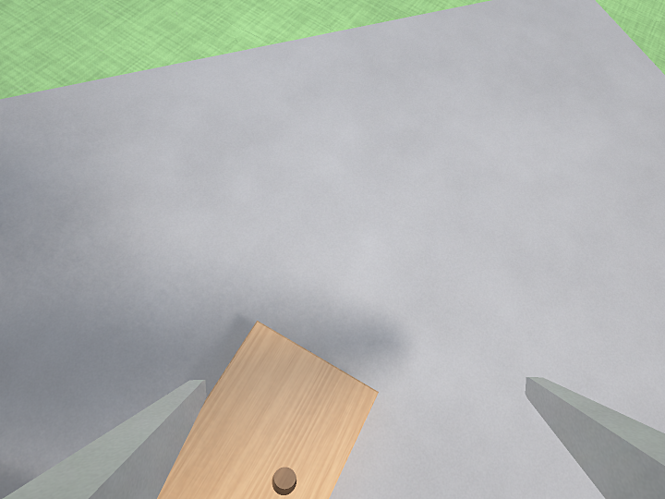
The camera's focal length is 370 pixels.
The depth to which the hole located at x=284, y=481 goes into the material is 1.0 centimeters.
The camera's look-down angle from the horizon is 67°.
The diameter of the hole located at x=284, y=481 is 0.8 centimeters.
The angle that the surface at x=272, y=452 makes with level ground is 0°.
